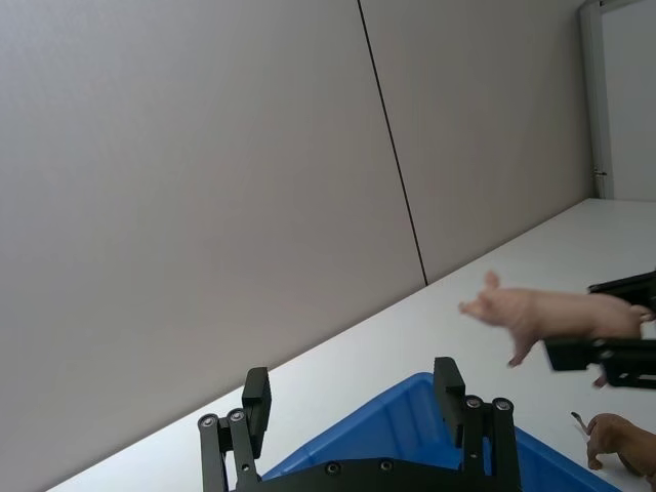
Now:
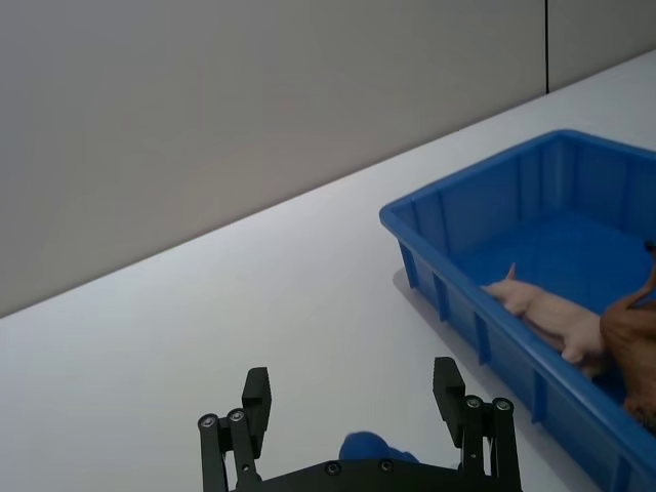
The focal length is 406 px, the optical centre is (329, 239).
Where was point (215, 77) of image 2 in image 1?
[95, 312]
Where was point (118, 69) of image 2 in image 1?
out of view
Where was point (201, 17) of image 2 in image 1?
[81, 261]
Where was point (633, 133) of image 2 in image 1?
[496, 338]
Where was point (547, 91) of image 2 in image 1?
[426, 283]
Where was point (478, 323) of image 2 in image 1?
out of view
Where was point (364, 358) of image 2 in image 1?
out of view
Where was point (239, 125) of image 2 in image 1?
[122, 354]
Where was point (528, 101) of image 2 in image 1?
[411, 291]
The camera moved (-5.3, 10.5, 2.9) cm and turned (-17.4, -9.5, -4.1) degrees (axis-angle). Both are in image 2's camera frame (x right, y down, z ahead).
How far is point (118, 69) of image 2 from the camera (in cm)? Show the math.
Same point in image 1: out of view, so can't triangulate
Depth ≈ 41.9 cm
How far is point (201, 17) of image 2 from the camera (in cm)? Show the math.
Same point in image 1: (81, 261)
Lens distortion: small
Without the rotation = (81, 261) rotated by (17.4, 9.5, 4.1) degrees = (163, 124)
Parallax in y = 124 - 17 = 107 px
Pixels from centre = 124 - 239 = -115 px
Depth = (focal length * move down - pixels from centre * move ahead) / parallax = (406 * 10.5 - (-115) * 2.9) / 107 = (4263 - (-333.5)) / 107 = 4596.5 / 107 = 43.0 cm
